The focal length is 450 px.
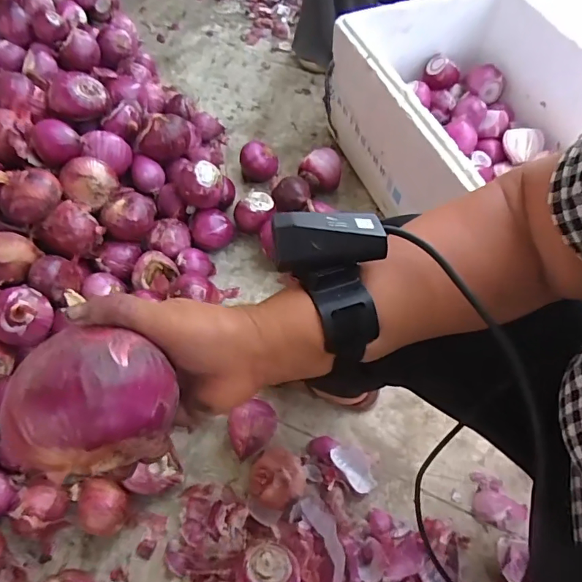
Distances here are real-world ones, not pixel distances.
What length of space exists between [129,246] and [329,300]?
0.675 metres

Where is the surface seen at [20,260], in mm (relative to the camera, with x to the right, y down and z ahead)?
(-444, -50, 744)

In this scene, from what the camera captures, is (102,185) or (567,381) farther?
(102,185)

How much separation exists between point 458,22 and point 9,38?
93.4 cm

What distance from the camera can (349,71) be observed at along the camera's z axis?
91.1cm

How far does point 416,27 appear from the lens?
965 millimetres

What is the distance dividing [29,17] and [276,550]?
1.087 metres

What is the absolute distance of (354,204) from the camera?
1036 millimetres

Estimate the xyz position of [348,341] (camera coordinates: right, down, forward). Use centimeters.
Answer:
(3.6, 3.2, 28.4)

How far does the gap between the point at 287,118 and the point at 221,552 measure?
961mm

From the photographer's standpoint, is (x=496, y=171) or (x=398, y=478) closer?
(x=398, y=478)

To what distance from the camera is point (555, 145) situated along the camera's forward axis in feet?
3.304

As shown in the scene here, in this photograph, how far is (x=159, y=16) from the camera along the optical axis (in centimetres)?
128.8

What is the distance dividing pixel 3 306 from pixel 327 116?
2.679 feet

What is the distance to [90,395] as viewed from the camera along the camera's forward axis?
20.6cm

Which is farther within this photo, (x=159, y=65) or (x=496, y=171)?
(x=159, y=65)

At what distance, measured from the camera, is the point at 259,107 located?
1.164 m

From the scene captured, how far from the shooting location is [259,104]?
3.824 feet

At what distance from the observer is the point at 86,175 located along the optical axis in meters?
0.810

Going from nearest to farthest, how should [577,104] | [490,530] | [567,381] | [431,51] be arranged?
[567,381] → [490,530] → [577,104] → [431,51]

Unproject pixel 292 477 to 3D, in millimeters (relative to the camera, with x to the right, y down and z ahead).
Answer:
(3, 275, 668)

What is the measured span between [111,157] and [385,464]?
0.755m

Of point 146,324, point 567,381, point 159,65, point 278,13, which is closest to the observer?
point 146,324
